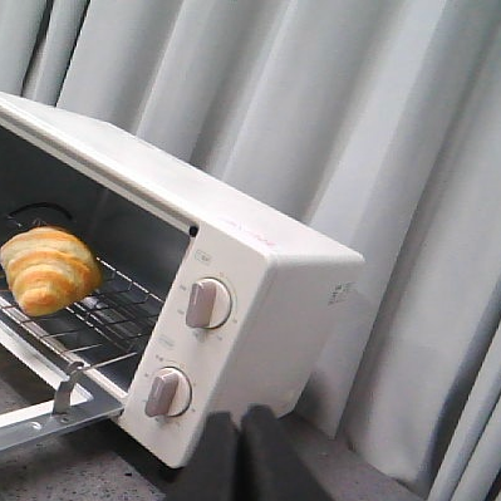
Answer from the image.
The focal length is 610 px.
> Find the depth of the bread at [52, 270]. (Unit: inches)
19.1 inches
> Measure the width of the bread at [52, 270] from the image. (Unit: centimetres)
7.0 centimetres
